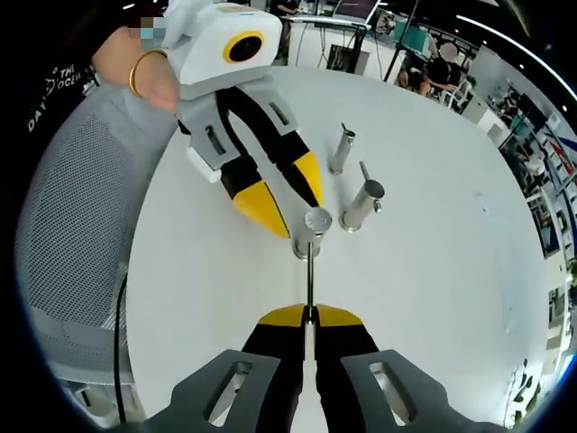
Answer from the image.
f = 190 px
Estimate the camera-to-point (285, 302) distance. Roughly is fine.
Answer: 0.16 metres.
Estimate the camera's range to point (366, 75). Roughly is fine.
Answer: 1.54 metres.
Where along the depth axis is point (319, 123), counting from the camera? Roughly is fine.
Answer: 0.29 metres.
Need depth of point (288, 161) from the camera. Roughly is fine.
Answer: 0.14 metres.
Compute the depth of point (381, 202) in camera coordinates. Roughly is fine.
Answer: 0.23 metres.
